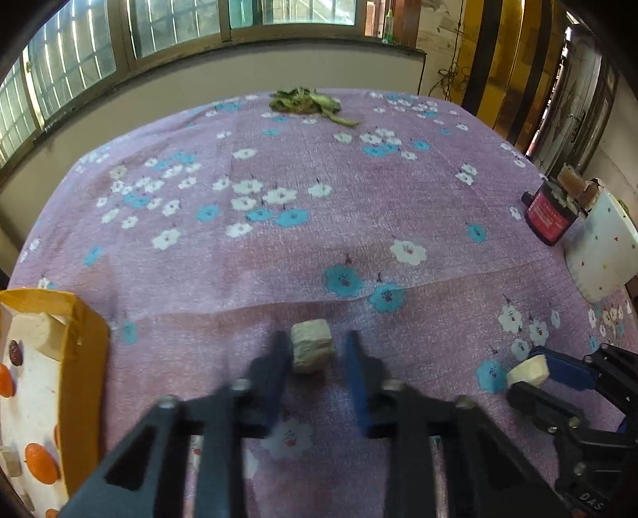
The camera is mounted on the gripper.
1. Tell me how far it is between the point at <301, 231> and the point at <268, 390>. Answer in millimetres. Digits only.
118
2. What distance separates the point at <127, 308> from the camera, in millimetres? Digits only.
135
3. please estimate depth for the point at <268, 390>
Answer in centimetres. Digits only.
8
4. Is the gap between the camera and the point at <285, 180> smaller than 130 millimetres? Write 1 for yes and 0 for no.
0
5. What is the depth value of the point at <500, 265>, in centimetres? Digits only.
16
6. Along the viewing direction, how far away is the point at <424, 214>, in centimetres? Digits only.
19
